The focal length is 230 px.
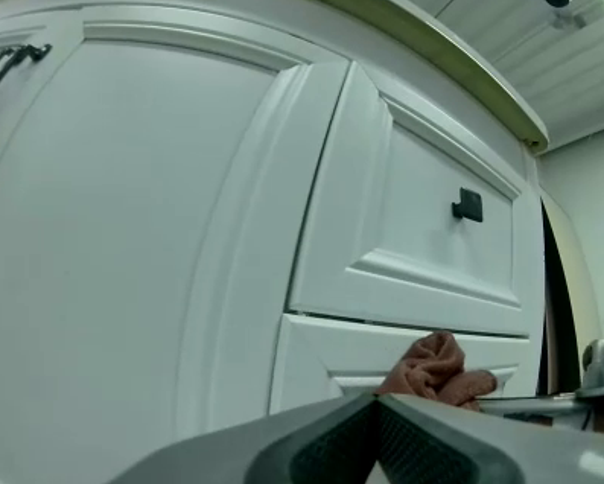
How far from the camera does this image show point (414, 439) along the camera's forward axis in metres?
0.058

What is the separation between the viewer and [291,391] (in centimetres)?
11.5

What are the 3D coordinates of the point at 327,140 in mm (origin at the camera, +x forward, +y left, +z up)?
(162, -16, 73)

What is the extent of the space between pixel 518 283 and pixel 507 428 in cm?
23.5

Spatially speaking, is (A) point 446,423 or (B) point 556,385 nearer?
(A) point 446,423

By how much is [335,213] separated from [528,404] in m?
0.155

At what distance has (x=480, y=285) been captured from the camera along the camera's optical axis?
0.561ft

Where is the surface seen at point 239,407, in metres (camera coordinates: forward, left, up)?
(0.109, 0.039, -0.087)

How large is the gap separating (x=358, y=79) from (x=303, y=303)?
0.630ft

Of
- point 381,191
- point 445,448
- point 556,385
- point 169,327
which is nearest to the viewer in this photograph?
point 445,448

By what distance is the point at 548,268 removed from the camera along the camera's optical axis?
1.028 m

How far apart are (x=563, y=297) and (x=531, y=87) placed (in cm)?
207.7

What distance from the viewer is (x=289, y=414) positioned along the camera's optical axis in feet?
0.263

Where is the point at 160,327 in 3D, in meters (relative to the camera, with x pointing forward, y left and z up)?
(0.115, 0.078, -0.042)

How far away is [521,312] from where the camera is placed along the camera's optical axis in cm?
17.6

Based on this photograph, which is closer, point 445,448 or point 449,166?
point 445,448

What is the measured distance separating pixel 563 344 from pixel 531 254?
1642 millimetres

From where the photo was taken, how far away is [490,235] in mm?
192

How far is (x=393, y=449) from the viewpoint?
6.9cm

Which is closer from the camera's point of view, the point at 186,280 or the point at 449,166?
the point at 186,280

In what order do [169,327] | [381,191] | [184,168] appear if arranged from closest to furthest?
[169,327]
[184,168]
[381,191]

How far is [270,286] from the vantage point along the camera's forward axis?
131 millimetres

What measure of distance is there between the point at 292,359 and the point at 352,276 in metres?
0.063
